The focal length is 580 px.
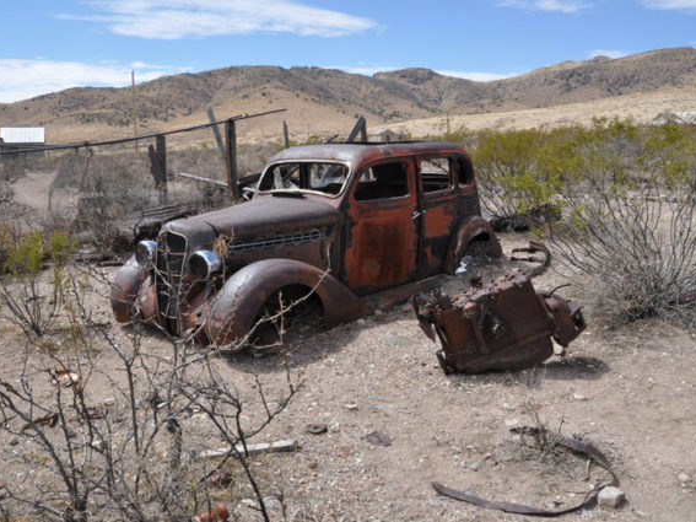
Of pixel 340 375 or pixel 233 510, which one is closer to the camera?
pixel 233 510

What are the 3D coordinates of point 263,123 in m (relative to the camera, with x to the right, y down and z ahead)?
(-8.28, -13.45, 56.54)

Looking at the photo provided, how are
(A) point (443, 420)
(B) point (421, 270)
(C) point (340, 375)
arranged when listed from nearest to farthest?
1. (A) point (443, 420)
2. (C) point (340, 375)
3. (B) point (421, 270)

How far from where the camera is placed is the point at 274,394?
402 centimetres

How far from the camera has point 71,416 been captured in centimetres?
385

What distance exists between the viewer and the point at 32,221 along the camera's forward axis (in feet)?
33.9

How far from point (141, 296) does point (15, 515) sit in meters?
2.50

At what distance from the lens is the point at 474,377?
4.09m

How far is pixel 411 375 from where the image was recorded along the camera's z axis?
14.0ft

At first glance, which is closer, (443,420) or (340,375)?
(443,420)

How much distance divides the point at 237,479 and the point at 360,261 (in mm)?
2735

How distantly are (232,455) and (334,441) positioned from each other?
625mm

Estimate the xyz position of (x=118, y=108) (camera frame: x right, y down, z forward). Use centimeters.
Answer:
(-2760, -1830, 6953)

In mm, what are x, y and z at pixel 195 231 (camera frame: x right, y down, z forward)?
(-1227, -238, 4661)

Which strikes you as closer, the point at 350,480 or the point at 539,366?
the point at 350,480

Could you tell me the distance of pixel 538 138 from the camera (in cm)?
1540

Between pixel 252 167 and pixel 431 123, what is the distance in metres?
26.9

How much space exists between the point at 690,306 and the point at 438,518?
337cm

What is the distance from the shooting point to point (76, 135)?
5531cm

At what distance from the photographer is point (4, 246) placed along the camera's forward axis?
7931 millimetres

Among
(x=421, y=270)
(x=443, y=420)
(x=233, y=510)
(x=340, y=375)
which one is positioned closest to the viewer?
(x=233, y=510)

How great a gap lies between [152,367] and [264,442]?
52.0 inches

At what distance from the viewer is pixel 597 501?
281 cm
